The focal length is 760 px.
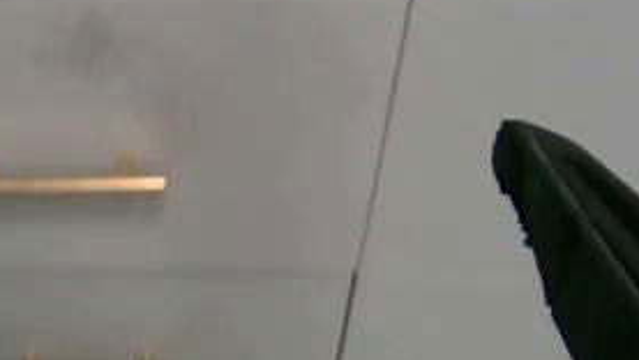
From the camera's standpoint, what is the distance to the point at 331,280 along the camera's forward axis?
1.855 ft

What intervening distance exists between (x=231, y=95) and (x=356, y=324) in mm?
260

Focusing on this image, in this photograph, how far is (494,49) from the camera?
427mm

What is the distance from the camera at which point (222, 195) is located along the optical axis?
48.3cm

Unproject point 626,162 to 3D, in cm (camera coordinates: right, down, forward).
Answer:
(18.4, -1.1, 51.3)

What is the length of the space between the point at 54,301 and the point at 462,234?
300 millimetres

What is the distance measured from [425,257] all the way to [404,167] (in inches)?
3.86

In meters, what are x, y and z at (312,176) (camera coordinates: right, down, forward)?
(-0.007, -0.002, 0.481)

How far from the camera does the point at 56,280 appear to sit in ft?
1.741

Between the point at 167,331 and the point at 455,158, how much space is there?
0.265 m

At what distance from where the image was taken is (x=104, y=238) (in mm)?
503

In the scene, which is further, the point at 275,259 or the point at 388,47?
the point at 275,259

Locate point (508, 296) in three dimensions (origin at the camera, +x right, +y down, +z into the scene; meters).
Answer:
(0.136, 0.087, 0.610)

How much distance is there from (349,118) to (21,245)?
0.792 feet

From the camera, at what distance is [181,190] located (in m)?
0.474

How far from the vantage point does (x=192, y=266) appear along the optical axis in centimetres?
53.6

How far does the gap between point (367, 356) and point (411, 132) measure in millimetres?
256

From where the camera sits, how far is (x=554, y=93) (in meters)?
0.459

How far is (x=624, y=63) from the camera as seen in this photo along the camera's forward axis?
0.449 m
